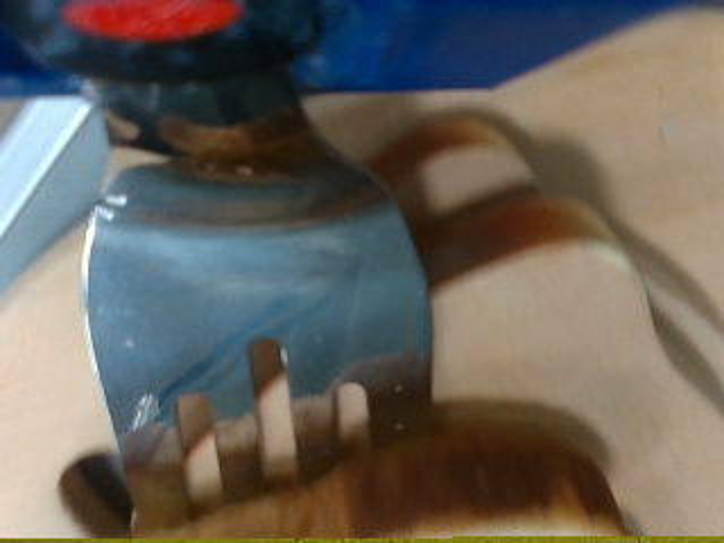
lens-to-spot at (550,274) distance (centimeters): 9
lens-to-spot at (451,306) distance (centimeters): 9
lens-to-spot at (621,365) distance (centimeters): 10
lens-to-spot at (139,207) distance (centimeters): 8
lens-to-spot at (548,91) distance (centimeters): 11
